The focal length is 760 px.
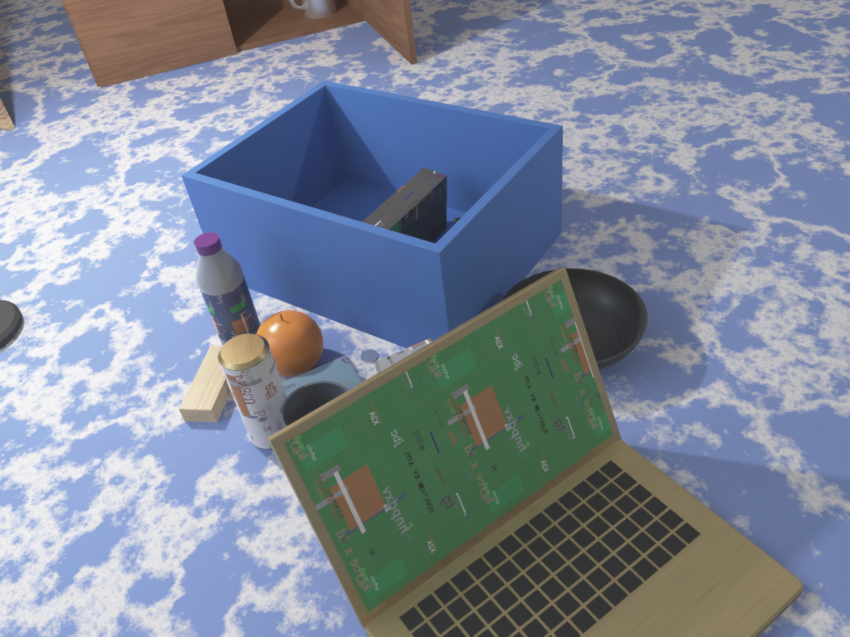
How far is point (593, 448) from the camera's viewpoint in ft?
2.528

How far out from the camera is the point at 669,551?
27.04 inches

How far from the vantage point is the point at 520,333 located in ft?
2.333

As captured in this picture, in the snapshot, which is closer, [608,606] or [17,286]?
[608,606]

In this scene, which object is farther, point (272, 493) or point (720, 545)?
point (272, 493)

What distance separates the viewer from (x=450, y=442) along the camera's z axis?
687 mm

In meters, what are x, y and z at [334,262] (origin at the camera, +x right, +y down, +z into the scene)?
(-0.109, -0.068, 0.915)

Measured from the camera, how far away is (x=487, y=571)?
0.691 meters

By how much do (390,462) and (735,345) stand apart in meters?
0.464

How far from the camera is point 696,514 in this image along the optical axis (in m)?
0.712

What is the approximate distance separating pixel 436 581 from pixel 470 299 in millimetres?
337

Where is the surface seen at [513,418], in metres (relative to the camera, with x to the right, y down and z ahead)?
(0.084, 0.095, 0.718)

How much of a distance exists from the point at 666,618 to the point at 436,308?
0.394 metres

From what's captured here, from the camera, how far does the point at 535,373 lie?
2.378ft

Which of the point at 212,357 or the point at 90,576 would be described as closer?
the point at 90,576

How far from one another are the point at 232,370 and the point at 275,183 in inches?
17.44

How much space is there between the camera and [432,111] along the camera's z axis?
3.494ft
